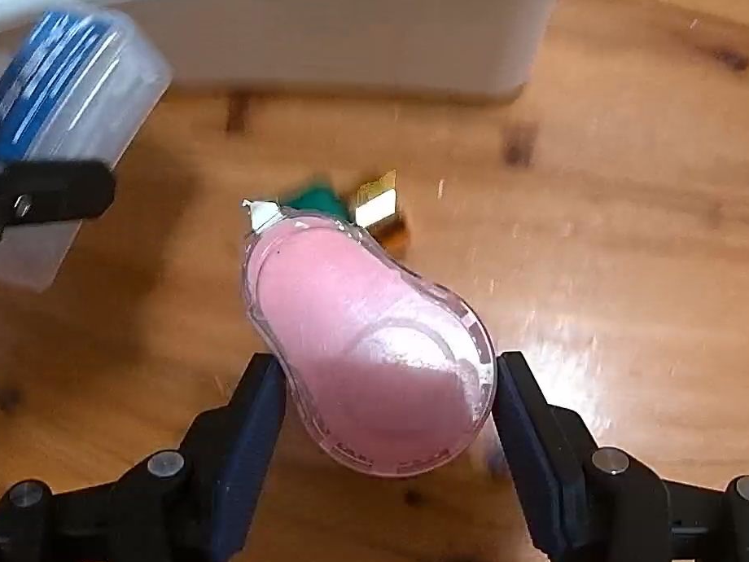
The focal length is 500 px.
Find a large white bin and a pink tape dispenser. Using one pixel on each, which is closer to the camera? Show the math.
Large white bin: pixel (456, 21), depth ≈ 16.0 cm
Pink tape dispenser: pixel (388, 359), depth ≈ 10.5 cm
Comparison: 10.5 < 16.0
Closer to the camera: pink tape dispenser
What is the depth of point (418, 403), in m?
0.102
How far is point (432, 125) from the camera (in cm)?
21.7
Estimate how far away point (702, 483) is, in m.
0.150
